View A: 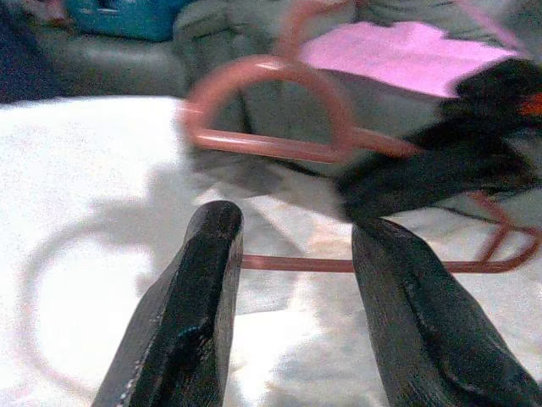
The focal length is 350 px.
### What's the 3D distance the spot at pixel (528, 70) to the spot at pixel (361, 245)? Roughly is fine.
0.11 m.

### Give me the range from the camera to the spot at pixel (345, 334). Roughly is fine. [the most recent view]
0.82 m.

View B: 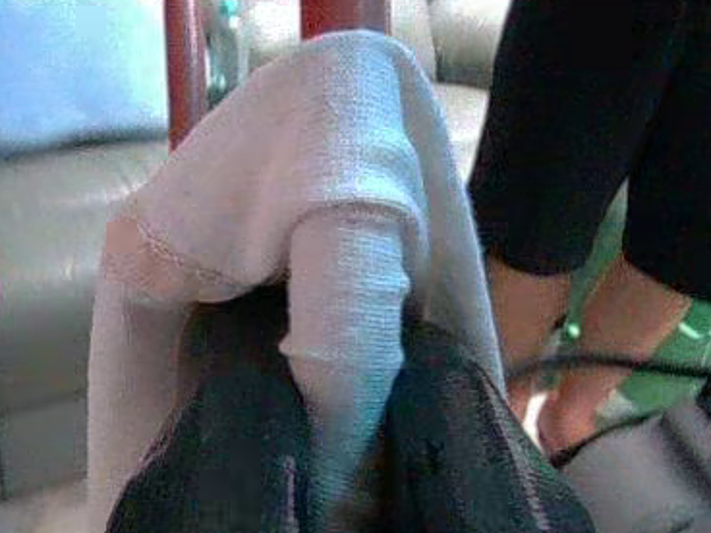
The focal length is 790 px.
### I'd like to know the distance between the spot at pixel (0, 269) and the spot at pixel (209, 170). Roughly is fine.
0.91 m.

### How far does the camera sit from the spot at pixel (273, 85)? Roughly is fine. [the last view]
0.08 m.

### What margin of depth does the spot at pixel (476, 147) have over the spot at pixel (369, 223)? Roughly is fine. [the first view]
0.07 m.

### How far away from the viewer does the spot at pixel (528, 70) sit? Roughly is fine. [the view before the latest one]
0.14 m.

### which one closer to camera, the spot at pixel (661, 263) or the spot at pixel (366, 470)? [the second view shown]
The spot at pixel (366, 470).

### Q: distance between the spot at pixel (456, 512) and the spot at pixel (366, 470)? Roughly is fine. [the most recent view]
0.01 m.

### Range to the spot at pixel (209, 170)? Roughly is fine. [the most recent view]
0.08 m.

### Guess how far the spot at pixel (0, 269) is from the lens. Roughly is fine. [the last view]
0.89 m.

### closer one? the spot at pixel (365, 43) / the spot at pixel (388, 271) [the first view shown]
The spot at pixel (388, 271).

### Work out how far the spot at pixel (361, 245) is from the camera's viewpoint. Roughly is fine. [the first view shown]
0.10 m.

